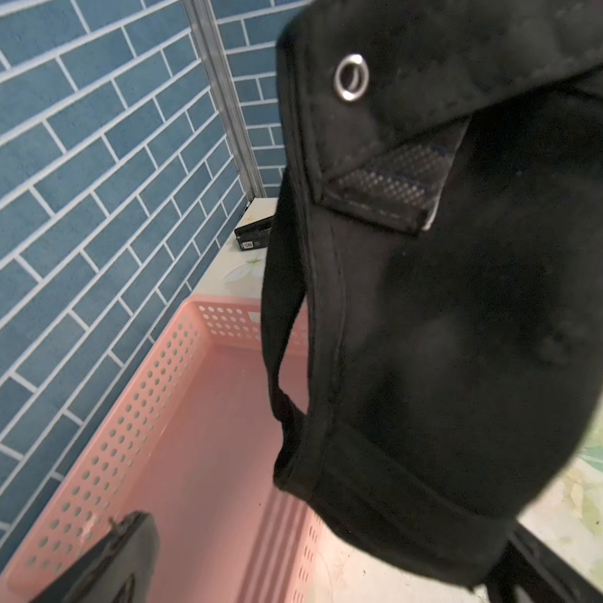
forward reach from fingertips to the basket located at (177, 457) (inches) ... 9.4
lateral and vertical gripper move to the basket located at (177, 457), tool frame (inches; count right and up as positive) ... [-6.7, -9.3]
